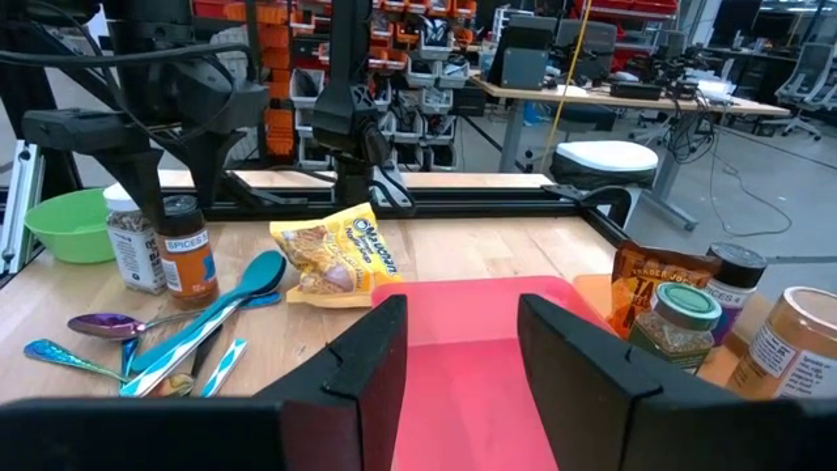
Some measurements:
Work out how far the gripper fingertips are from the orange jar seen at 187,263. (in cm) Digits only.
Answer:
36.2
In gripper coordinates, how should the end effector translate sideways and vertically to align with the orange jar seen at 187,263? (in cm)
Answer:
22.7 left and 10.3 down
